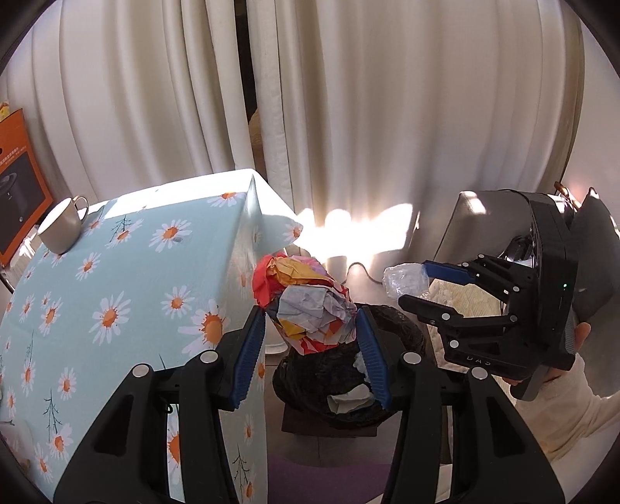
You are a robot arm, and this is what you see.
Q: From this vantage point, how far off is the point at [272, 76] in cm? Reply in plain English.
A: The point at [272, 76] sits about 49.0 centimeters away.
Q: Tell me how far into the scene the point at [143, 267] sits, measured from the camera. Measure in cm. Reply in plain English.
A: It's roughly 22.7 centimeters from the lens.
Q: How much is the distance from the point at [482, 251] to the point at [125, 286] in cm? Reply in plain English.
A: 79.7 centimeters or so.
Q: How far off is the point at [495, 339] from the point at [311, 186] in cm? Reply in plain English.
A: Estimated: 67.5 centimeters.
